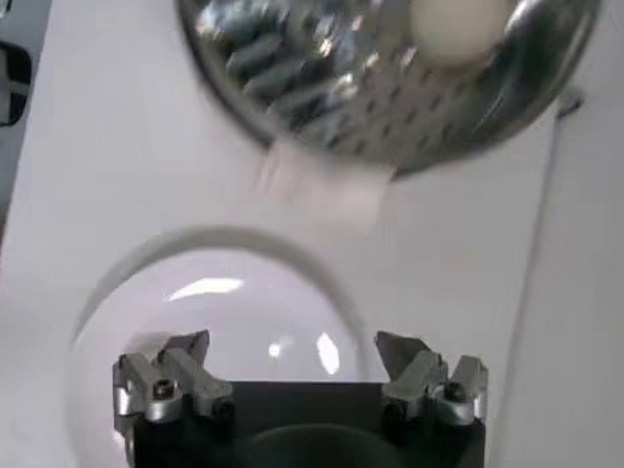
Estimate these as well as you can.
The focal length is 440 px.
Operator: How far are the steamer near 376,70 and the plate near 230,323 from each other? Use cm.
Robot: 29.5 centimetres
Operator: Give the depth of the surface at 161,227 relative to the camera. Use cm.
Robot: 46.2 centimetres
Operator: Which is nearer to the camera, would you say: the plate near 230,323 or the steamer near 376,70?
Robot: the steamer
